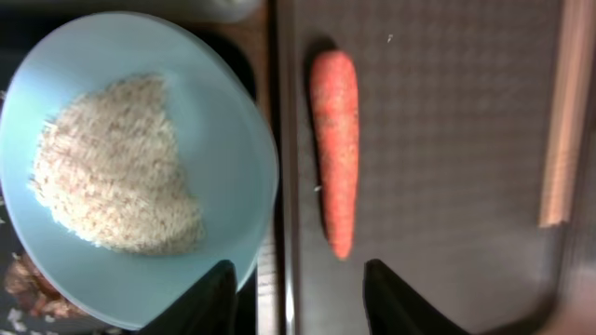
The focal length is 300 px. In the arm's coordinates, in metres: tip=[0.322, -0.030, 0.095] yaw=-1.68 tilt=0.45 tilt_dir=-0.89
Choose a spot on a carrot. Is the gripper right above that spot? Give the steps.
Carrot: at (333, 87)
Going straight down, the gripper lands at: (245, 198)
Gap right in the picture ≈ 0.047 m
Gap up in the picture ≈ 0.069 m
Picture right, in the arm's axes = (cos(yaw), sin(yaw)) = (cos(-1.68), sin(-1.68)) = (-0.109, -0.994)
Picture up, in the arm's axes = (-sin(yaw), cos(yaw)) = (0.994, -0.109)
Move = gap right × picture right + gap up × picture up = 0.047 × (-0.109, -0.994) + 0.069 × (0.994, -0.109) = (0.063, -0.054) m
New position = tip + move = (0.322, -0.030) + (0.063, -0.054) = (0.385, -0.084) m
Length of the move = √(0.063² + (-0.054)²) = 0.083 m
Lined up (within 0.02 m)? 0.083 ≥ 0.02, so no
